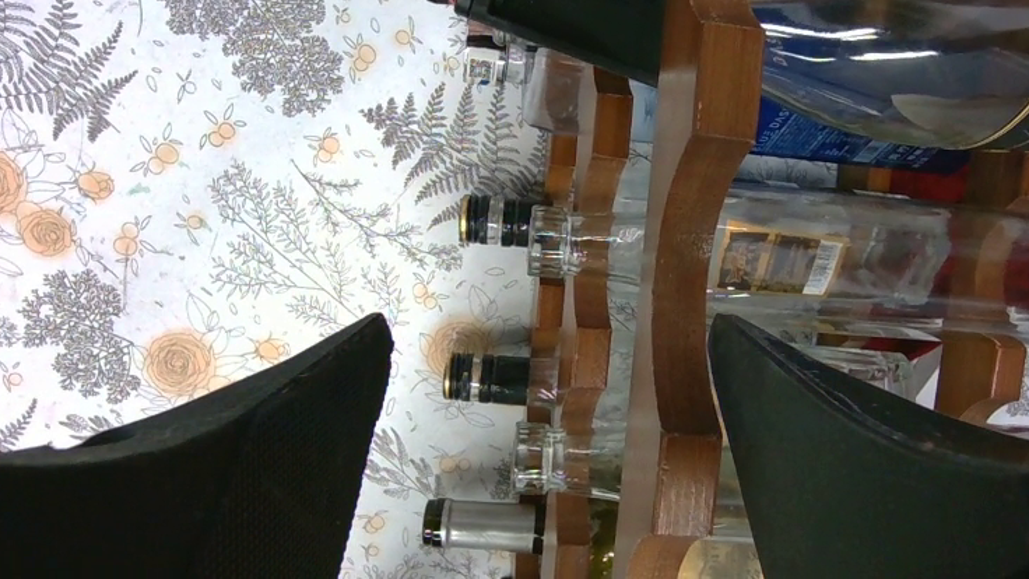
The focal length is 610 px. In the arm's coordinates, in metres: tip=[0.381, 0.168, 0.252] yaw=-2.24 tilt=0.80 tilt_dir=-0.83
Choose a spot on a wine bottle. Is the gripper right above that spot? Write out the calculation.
Wine bottle: at (839, 258)
Spot straight below the gripper: (497, 245)
Error right in the image ≈ 0.140 m
Error up in the image ≈ 0.004 m
Image right, in the arm's axes = (cos(yaw), sin(yaw)) = (cos(-2.24), sin(-2.24)) = (-0.620, -0.784)
Image up, in the arm's axes = (-sin(yaw), cos(yaw)) = (0.784, -0.620)
Move = error right * image right + error up * image up = 0.140 * (-0.620, -0.784) + 0.004 * (0.784, -0.620) = (-0.084, -0.112) m
Target = tip + move = (0.381, 0.168) + (-0.084, -0.112) = (0.297, 0.056) m
Length of the move = sqrt((-0.084)^2 + (-0.112)^2) = 0.140 m
Lined up (within 0.02 m)? 0.140 >= 0.02, so no
